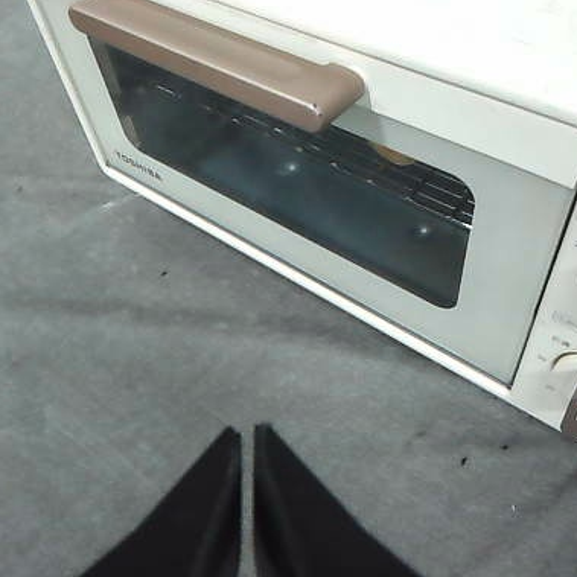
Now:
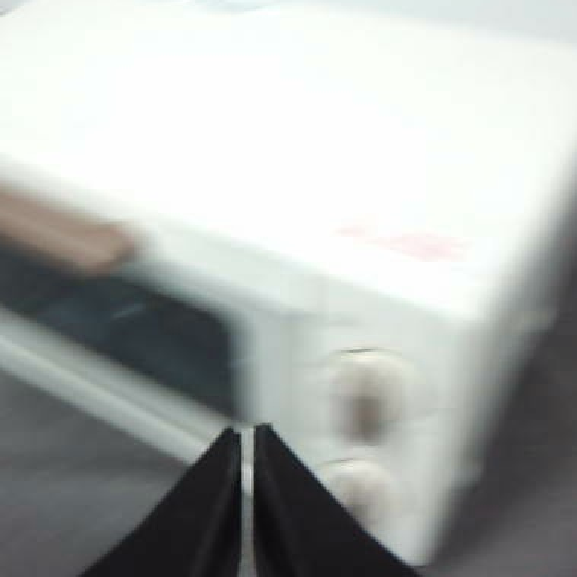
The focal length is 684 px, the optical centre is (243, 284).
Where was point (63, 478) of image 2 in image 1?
[236, 334]
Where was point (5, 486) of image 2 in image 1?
[179, 336]
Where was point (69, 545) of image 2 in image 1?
[245, 401]
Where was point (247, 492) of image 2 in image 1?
[442, 369]
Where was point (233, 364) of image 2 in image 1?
[461, 234]
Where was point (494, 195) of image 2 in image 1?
out of view
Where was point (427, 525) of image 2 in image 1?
out of view
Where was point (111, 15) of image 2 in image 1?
out of view
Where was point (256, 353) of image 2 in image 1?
[499, 224]
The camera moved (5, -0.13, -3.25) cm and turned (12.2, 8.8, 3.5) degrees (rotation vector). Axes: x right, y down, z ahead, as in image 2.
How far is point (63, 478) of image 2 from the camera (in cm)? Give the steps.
Same point in image 1: (236, 334)
Lens distortion: small
Without the rotation = (236, 334) rotated by (-12.2, -8.8, -3.5) degrees = (135, 491)
Disparity in x = 135 - 63 = 72 px
Pixels from centre = 135 - 243 = -108 px
Depth = (focal length * move right - pixels from centre * move ahead) / disparity = (684 * 5 - (-108) * (-3.25)) / 72 = (3420 - 351) / 72 = 3069 / 72 = 42.6 cm
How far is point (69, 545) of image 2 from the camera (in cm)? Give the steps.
Same point in image 1: (245, 401)
Lens distortion: small
Without the rotation = (245, 401) rotated by (-12.2, -8.8, -3.5) degrees = (148, 564)
Disparity in x = 148 - 69 = 79 px
Pixels from centre = 148 - 243 = -95 px
Depth = (focal length * move right - pixels from centre * move ahead) / disparity = (684 * 5 - (-95) * (-3.25)) / 79 = (3420 - 308.75) / 79 = 3111.25 / 79 = 39.4 cm
